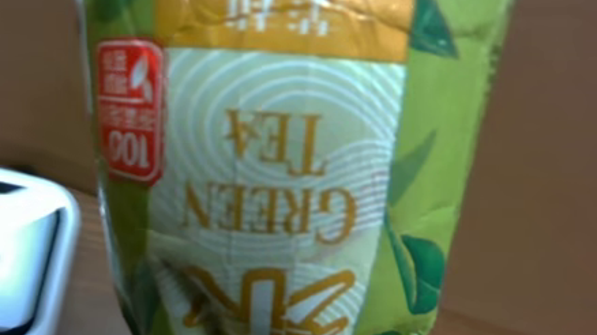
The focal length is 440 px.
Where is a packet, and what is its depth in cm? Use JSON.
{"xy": [284, 138], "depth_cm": 5.6}
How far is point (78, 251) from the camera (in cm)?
34.0
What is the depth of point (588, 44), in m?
0.22
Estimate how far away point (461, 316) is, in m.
0.49
